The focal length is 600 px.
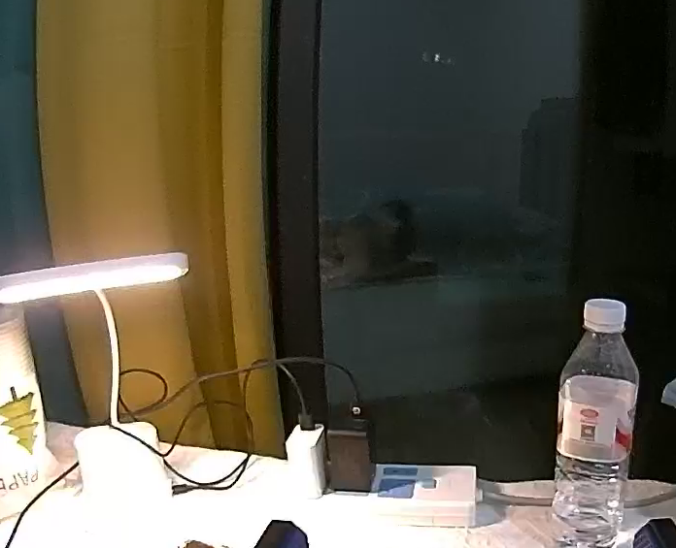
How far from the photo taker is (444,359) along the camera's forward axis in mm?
1016

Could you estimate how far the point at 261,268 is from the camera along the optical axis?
2.491 feet

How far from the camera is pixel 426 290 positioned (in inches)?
38.75

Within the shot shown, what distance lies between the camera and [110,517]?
0.54m

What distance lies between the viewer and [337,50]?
0.88 m

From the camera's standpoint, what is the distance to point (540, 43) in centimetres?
93.5

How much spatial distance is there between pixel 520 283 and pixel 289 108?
486mm

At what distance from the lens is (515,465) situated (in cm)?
107.8

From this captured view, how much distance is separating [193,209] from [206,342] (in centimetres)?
18.1

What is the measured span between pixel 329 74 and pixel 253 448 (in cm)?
56.1

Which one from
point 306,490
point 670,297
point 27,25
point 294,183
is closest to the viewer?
point 306,490

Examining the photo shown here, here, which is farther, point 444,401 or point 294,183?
point 444,401

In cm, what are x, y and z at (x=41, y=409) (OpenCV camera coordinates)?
(-31.7, 12.6, 56.4)

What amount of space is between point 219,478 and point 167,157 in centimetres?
37.7

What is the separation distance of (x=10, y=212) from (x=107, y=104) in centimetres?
21.6

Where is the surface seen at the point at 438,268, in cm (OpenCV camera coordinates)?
(16.4, -1.0, 97.7)

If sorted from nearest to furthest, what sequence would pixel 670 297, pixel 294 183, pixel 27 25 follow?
pixel 27 25 → pixel 294 183 → pixel 670 297

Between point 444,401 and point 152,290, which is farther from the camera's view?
point 444,401

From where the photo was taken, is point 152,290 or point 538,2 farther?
point 538,2

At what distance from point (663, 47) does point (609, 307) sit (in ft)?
2.67

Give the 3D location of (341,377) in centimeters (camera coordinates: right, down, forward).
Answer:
(0.4, 17.4, 100.2)

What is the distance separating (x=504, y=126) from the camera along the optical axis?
0.95 meters

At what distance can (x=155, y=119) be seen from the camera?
0.68 meters
